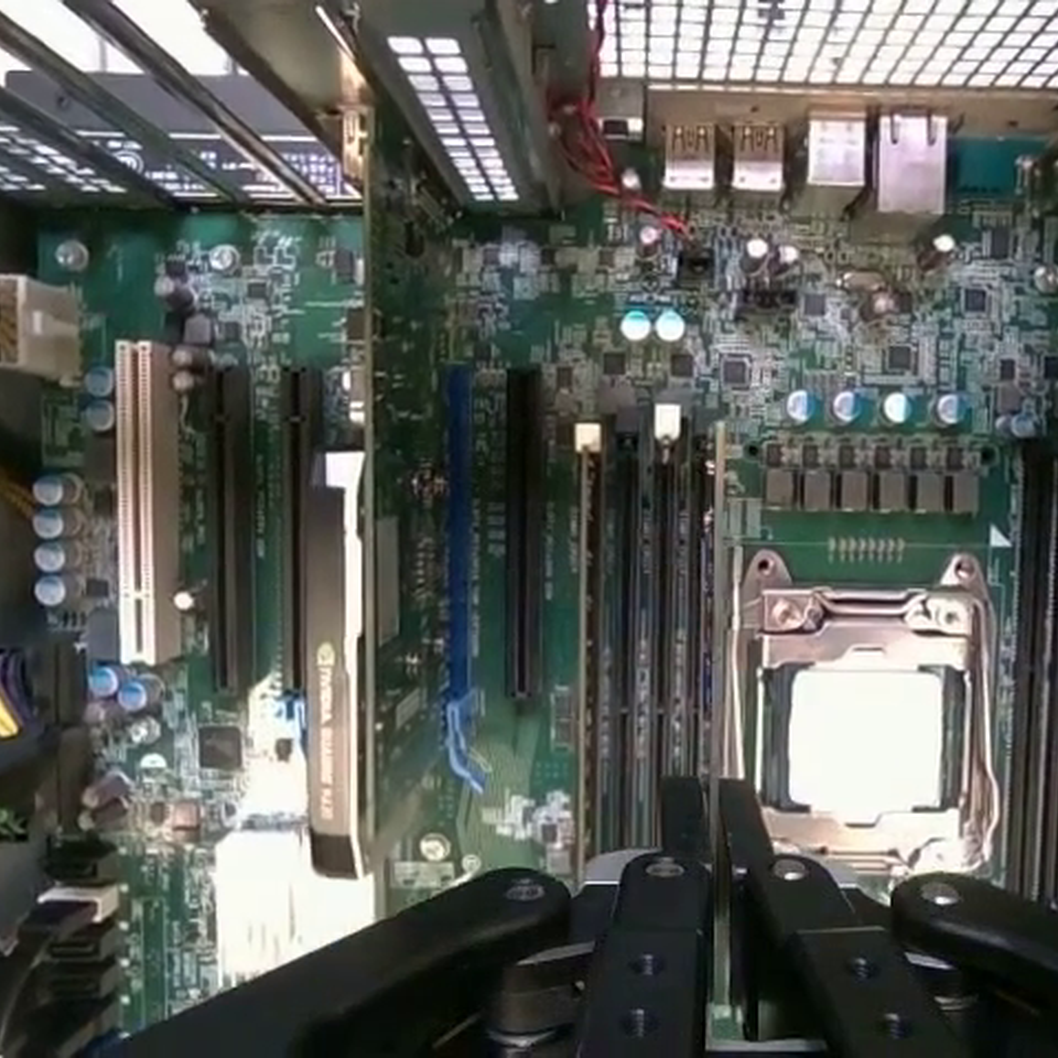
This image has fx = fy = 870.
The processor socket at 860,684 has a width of 71 mm.
